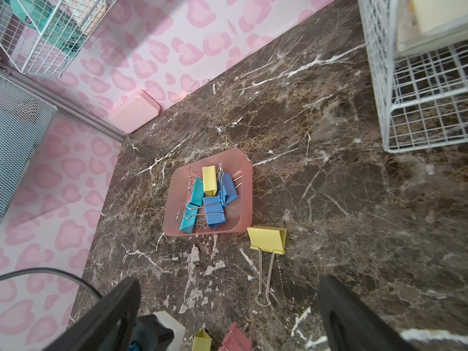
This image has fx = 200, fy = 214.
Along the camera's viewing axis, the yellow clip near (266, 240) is 27.4 centimeters out.
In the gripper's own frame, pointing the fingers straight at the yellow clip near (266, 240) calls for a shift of 5.5 centimeters to the right and 10.9 centimeters down.
